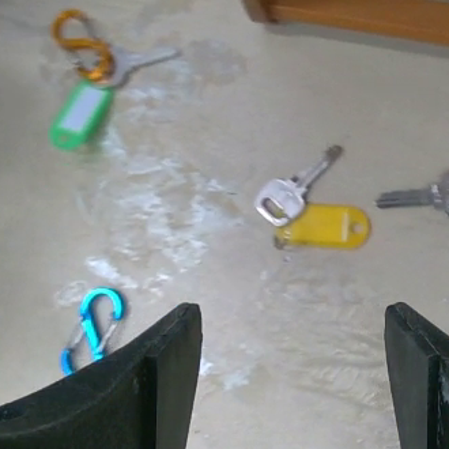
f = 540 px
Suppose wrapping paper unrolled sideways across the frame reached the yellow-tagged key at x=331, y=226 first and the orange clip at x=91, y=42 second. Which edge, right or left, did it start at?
right
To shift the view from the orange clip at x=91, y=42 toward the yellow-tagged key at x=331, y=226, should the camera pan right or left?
right
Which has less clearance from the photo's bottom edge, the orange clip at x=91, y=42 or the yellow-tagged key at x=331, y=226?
the yellow-tagged key
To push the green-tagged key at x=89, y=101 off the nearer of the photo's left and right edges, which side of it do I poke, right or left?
right
